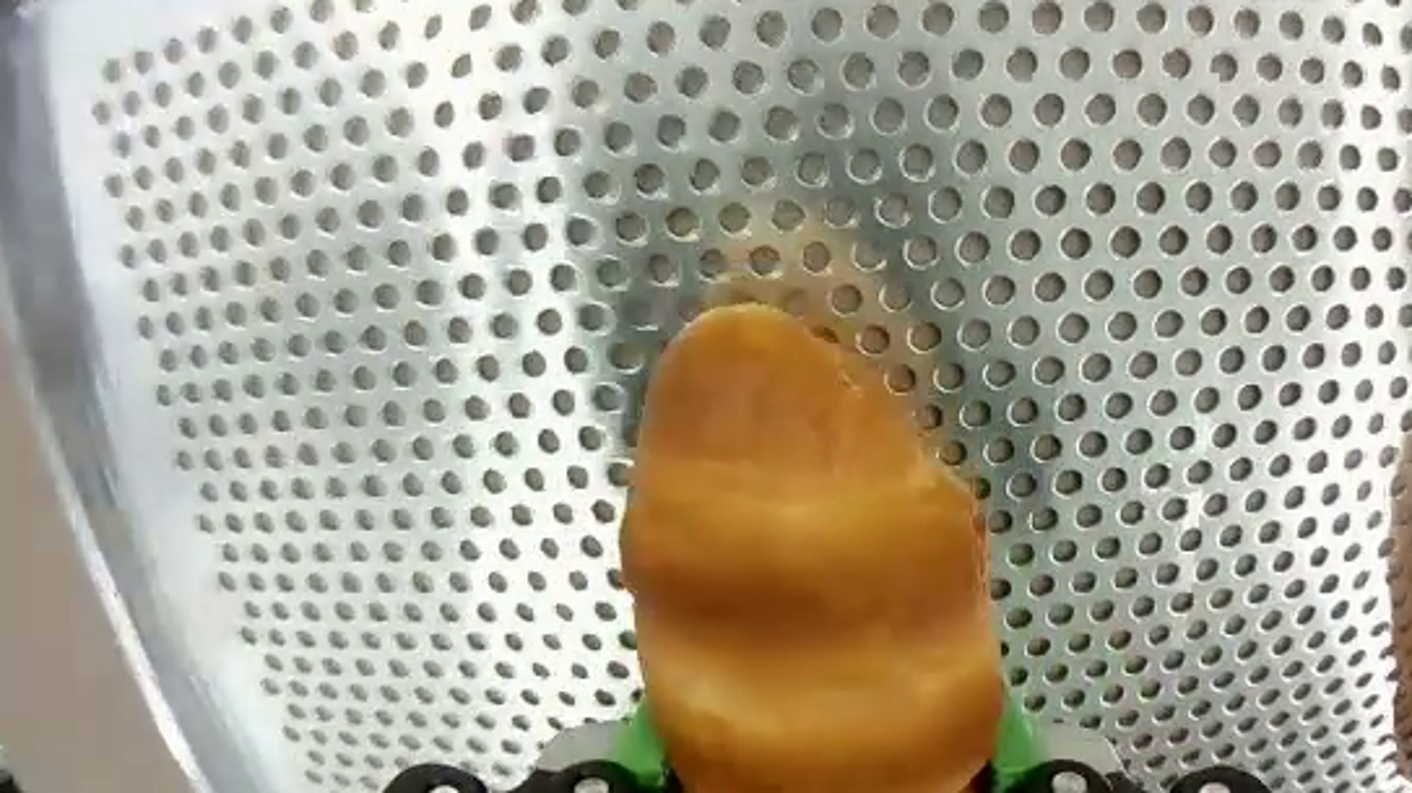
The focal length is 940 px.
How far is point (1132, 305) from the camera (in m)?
0.146
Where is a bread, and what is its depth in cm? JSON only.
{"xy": [804, 552], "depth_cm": 10.3}
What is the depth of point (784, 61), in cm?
13.1
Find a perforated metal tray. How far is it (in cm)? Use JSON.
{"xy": [1192, 118], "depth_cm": 13.6}
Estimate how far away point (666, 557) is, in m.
0.106
